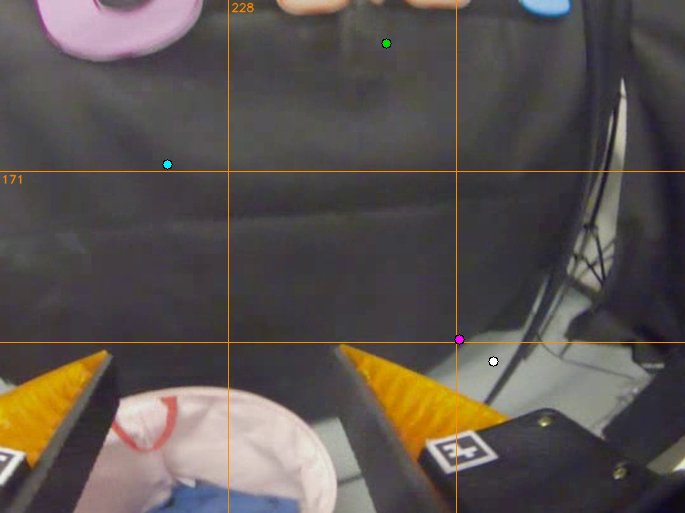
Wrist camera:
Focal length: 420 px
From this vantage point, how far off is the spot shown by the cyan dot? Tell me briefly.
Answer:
Maybe 54.1 cm.
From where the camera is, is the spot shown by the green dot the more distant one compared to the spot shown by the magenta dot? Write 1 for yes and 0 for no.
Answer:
0
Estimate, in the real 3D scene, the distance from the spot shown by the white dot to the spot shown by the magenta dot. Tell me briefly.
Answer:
It comes to 43.7 cm.
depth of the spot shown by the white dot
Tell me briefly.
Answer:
Somewhere near 136.5 cm.
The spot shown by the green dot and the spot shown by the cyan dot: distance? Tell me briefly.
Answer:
Best guess: 40.3 cm.
